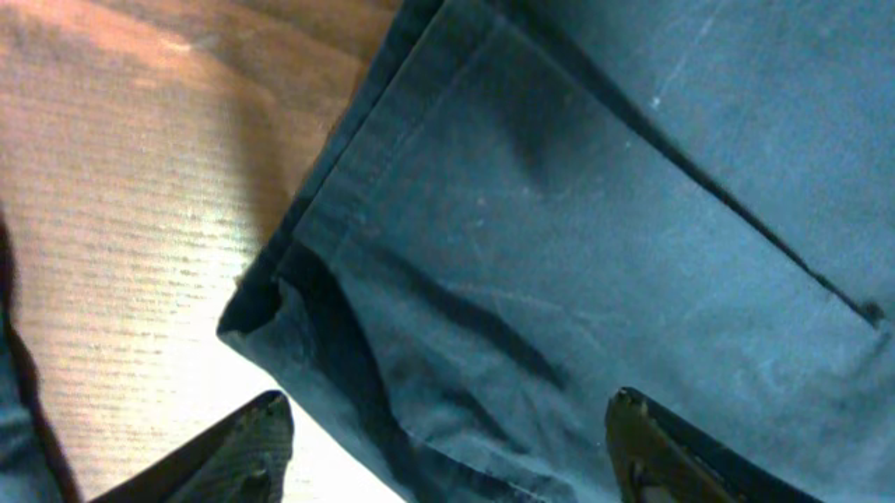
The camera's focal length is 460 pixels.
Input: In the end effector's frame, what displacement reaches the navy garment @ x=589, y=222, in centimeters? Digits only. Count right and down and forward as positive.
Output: (4.7, -1.5, 6.9)
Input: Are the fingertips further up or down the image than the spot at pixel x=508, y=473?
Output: up
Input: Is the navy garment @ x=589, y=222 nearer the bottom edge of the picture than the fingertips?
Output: no
